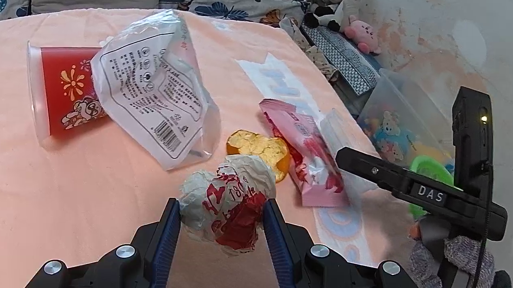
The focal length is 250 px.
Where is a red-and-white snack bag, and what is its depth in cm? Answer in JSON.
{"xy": [221, 204], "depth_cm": 11.2}
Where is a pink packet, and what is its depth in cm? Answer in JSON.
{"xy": [313, 171], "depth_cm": 20.8}
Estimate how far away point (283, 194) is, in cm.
22.3
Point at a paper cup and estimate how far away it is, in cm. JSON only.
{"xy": [64, 98], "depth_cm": 15.8}
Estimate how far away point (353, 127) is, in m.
0.332
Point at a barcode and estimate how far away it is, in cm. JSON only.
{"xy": [163, 131], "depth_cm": 19.1}
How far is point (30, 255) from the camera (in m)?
0.126
